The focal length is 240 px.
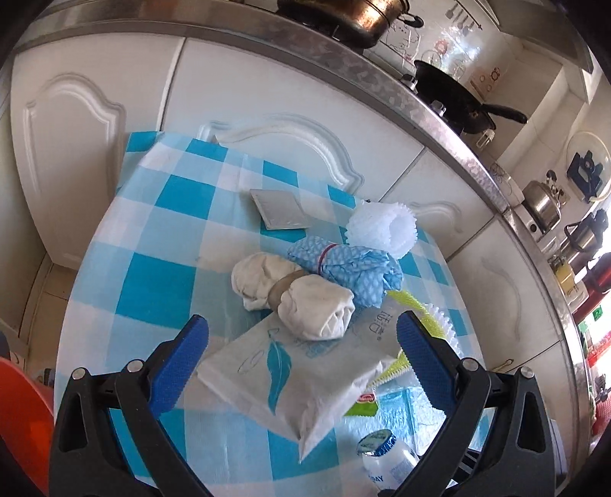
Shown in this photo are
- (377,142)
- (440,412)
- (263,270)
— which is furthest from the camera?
(377,142)

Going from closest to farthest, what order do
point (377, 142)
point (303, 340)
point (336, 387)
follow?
point (336, 387), point (303, 340), point (377, 142)

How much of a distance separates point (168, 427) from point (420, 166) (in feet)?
1.625

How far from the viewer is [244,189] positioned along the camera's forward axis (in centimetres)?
27.0

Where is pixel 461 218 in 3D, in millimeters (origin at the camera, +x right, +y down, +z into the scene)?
(429, -83, 519)

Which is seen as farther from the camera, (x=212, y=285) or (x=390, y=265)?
(x=212, y=285)

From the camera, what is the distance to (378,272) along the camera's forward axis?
147mm

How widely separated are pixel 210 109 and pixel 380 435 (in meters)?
0.411

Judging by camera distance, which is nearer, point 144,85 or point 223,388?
point 223,388

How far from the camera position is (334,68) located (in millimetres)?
219

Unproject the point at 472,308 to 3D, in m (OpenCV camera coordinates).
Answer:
(0.512, 0.178, 0.550)

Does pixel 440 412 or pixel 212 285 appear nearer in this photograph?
pixel 212 285

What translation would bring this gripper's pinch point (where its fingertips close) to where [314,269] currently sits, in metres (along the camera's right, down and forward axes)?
(0.009, -0.020, 0.044)

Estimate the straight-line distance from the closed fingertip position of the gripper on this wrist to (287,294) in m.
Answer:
0.020

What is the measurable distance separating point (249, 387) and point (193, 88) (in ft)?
1.086

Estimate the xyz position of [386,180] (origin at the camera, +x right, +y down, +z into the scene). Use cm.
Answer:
(15.7, -12.8, 40.3)

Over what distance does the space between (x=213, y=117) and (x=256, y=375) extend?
0.311 metres

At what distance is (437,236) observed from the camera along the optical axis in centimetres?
56.3

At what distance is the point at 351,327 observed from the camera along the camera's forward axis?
0.153 meters

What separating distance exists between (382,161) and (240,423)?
407 mm

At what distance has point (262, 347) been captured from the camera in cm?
13.8

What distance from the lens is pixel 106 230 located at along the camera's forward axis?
149mm

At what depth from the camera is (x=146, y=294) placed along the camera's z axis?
14.3 cm

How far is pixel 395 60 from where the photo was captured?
598 mm

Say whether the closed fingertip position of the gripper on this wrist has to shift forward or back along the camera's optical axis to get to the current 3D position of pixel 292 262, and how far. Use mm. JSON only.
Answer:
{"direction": "forward", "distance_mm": 47}

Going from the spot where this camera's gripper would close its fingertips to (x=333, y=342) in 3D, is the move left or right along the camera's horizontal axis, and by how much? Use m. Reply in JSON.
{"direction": "right", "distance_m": 0.020}

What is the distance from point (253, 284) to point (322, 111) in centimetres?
26.0
